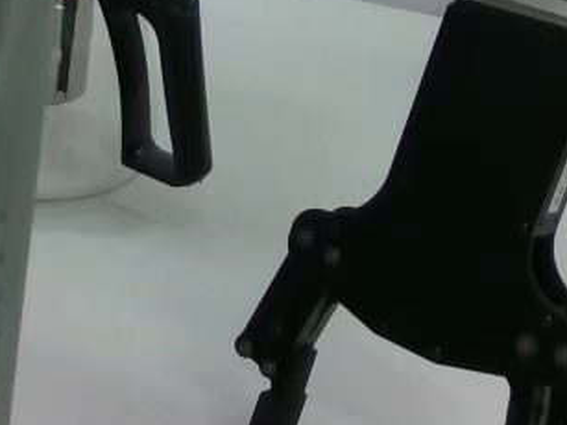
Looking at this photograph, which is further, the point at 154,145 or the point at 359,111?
the point at 359,111

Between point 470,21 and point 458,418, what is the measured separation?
0.173 metres

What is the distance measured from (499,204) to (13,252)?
0.118m

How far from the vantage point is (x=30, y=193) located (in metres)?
0.250

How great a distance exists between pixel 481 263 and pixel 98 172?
0.264m

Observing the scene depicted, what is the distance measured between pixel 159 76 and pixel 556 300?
0.936 ft

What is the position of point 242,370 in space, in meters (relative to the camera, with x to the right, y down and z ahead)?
(-0.015, 0.056, 0.406)

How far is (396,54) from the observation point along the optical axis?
0.731 metres

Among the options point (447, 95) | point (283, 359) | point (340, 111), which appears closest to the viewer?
point (447, 95)

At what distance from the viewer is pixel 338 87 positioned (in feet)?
2.183

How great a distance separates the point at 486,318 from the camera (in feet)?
0.956

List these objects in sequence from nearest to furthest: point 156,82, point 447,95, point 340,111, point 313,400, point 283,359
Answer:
1. point 447,95
2. point 283,359
3. point 313,400
4. point 156,82
5. point 340,111

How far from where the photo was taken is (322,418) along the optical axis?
391 millimetres

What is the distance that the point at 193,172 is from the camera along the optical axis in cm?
47.0

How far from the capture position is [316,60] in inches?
27.65

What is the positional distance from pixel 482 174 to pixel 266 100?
0.357m

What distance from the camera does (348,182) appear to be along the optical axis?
55.4cm

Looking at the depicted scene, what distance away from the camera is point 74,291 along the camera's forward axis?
43.2cm

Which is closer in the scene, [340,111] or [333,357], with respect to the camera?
[333,357]

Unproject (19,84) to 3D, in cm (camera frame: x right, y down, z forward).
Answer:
(-5.4, -2.6, 22.5)

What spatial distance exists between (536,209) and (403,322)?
0.047 meters

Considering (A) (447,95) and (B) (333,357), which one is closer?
(A) (447,95)

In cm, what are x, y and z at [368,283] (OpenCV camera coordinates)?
(2.2, 1.9, 30.5)
